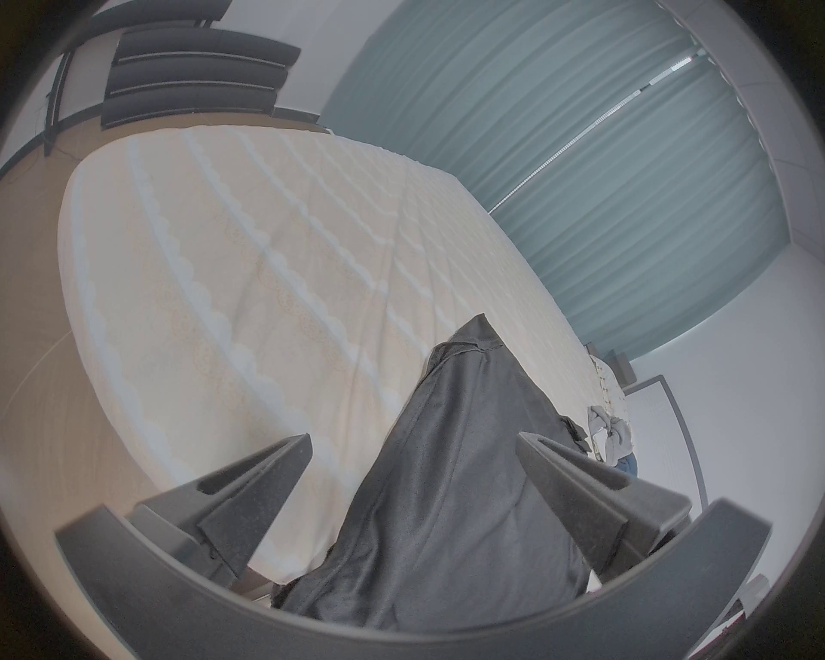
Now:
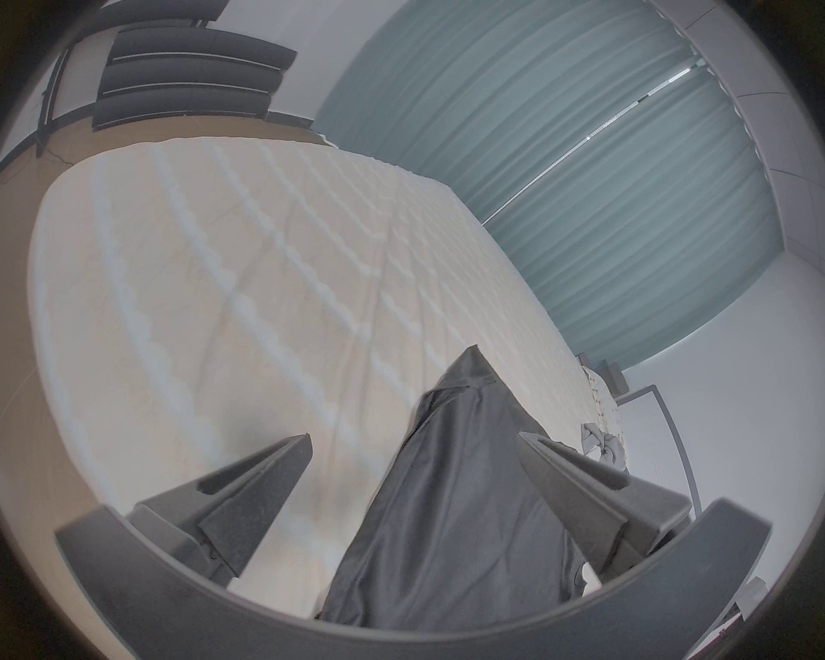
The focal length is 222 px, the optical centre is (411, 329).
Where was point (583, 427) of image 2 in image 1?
[589, 409]
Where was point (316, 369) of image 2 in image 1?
[340, 314]
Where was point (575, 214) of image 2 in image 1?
[580, 202]
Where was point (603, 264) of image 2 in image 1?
[608, 252]
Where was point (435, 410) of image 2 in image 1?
[446, 359]
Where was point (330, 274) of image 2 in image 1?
[350, 241]
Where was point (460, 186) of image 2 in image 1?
[465, 176]
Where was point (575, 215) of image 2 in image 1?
[580, 204]
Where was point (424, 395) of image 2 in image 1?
[436, 347]
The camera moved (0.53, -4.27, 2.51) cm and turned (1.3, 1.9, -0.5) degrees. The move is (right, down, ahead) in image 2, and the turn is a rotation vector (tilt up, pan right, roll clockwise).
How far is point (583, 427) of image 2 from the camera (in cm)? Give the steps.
Same point in image 1: (589, 409)
Lens distortion: too large to triangulate
Depth by eye ≈ 61.9 cm
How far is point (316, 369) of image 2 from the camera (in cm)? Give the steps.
Same point in image 1: (340, 314)
Lens distortion: small
Without the rotation = (340, 314) rotated by (-1.3, -1.9, 0.5) degrees = (332, 318)
Parallax in y = 318 − 369 = -51 px
Pixels from centre = 318 − 329 = -11 px
Depth = (focal length × move down − pixels from centre × move ahead) / parallax = (222 × (-4.27) − (-11) × 2.51) / (-51) = (-947.94 − (-27.61)) / (-51) = -920.33 / (-51) = 18.0 cm
